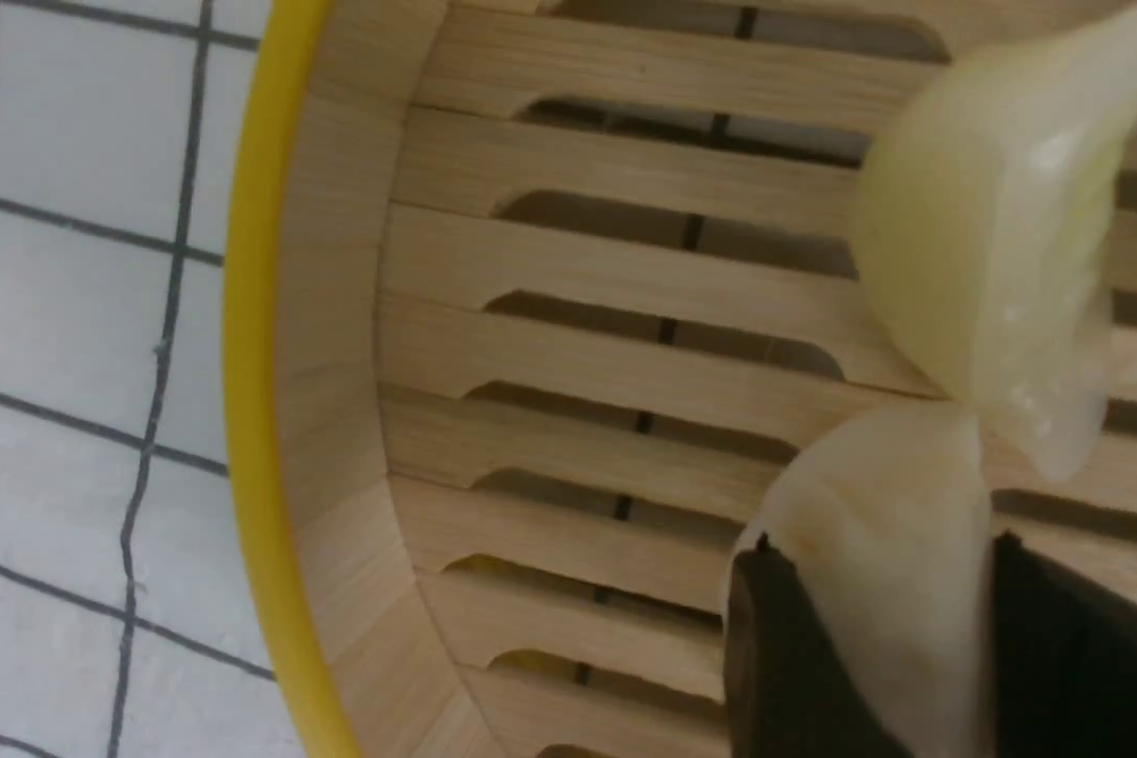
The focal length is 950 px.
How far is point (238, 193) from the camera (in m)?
0.110
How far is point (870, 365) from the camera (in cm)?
13.1
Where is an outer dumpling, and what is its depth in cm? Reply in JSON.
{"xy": [983, 203], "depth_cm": 10.6}
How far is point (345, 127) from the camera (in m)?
0.125
